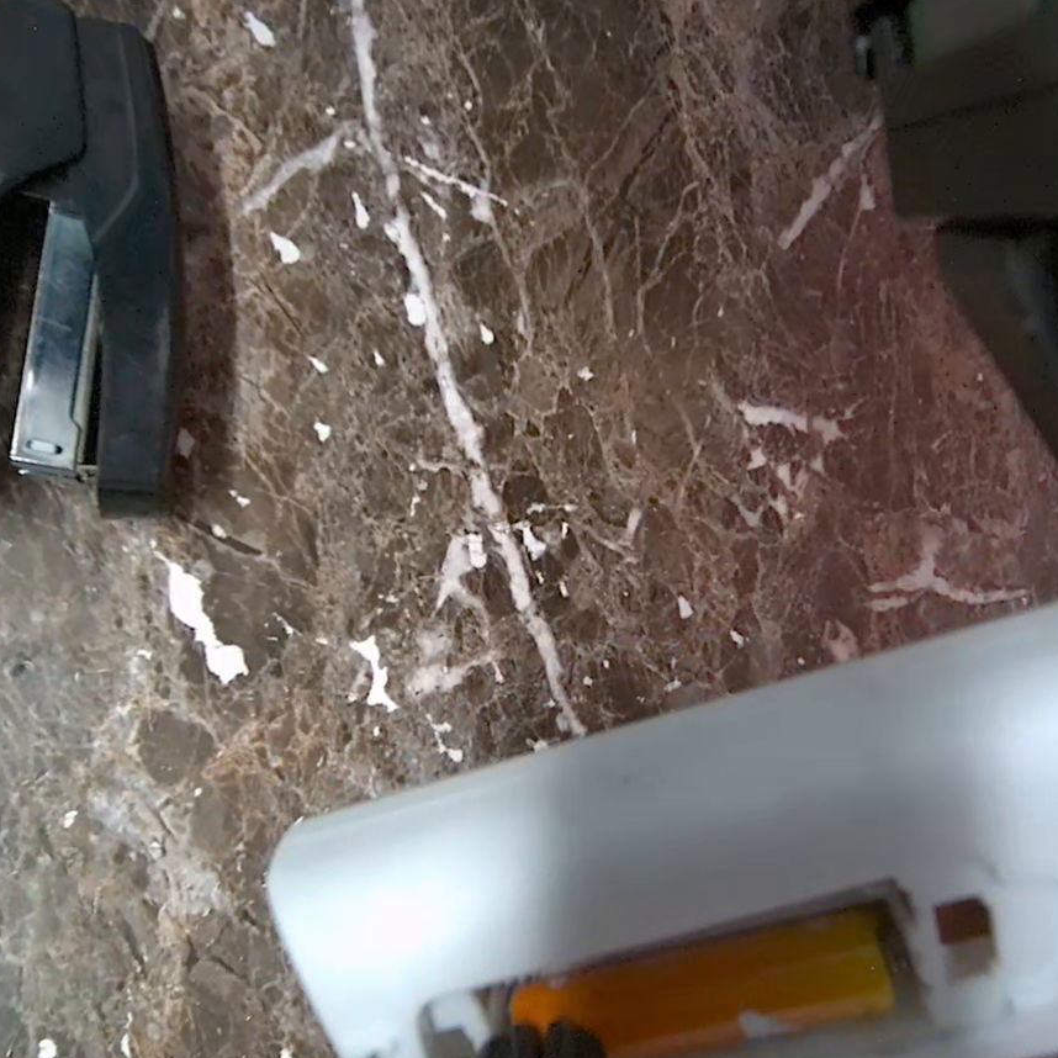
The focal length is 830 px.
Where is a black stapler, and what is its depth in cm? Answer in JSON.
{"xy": [59, 227], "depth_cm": 17.9}
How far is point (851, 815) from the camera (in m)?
0.078
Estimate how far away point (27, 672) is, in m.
0.192
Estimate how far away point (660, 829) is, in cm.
8.0
